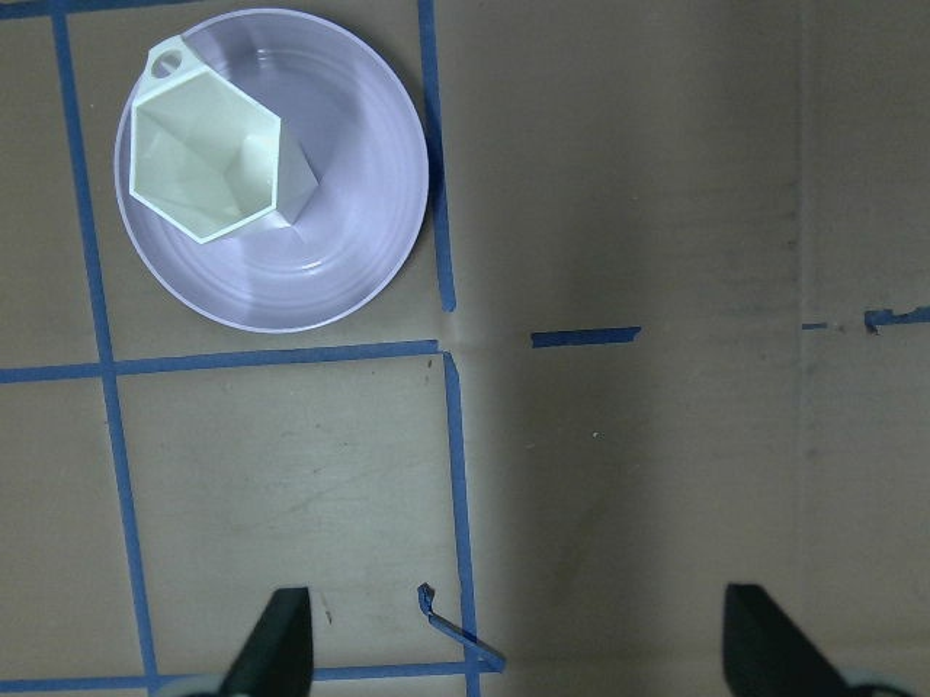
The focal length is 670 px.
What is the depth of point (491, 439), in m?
0.471
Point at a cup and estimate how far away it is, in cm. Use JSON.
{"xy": [204, 153], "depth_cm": 41.3}
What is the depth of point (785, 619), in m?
0.127
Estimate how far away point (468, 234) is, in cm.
45.0
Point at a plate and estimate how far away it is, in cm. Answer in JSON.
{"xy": [320, 262], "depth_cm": 45.1}
